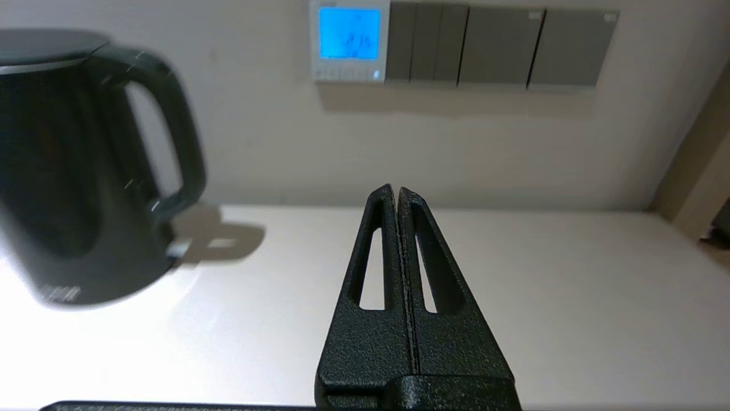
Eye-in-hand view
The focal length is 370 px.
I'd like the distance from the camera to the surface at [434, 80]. 42.7 centimetres
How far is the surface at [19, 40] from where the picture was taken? 29.3 centimetres
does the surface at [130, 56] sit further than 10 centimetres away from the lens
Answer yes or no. Yes
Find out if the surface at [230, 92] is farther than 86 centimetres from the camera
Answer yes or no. No
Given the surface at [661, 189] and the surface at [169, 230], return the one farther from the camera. The surface at [661, 189]
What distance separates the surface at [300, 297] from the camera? 38.2 centimetres
